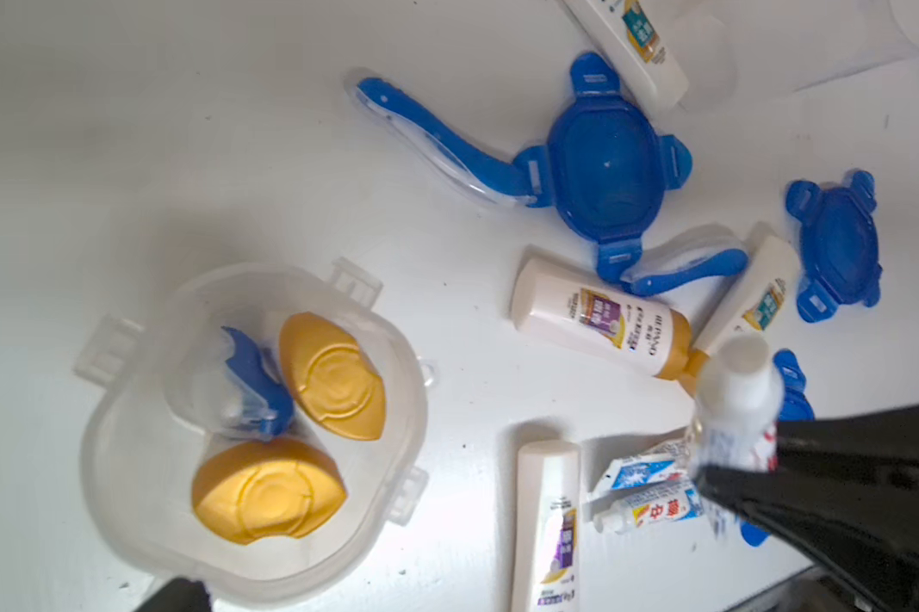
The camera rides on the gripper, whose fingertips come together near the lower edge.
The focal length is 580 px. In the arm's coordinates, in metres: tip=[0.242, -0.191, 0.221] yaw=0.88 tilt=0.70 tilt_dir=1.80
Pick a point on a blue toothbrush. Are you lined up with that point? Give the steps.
Blue toothbrush: at (251, 384)
Spot straight below the gripper: (360, 482)
Gap right in the picture ≈ -0.031 m
Gap up in the picture ≈ 0.028 m
Picture right, in the arm's axes = (cos(yaw), sin(yaw)) = (cos(0.88), sin(0.88)) = (0.637, 0.771)
Picture up, in the arm's axes = (-sin(yaw), cos(yaw)) = (-0.771, 0.637)
Move = gap right × picture right + gap up × picture up = -0.031 × (0.637, 0.771) + 0.028 × (-0.771, 0.637) = (-0.041, -0.006) m
Target = tip + move = (0.242, -0.191) + (-0.041, -0.006) = (0.201, -0.197) m
Length of the move = √((-0.041)² + (-0.006)²) = 0.041 m
Lined up (within 0.02 m)? 0.041 ≥ 0.02, so no
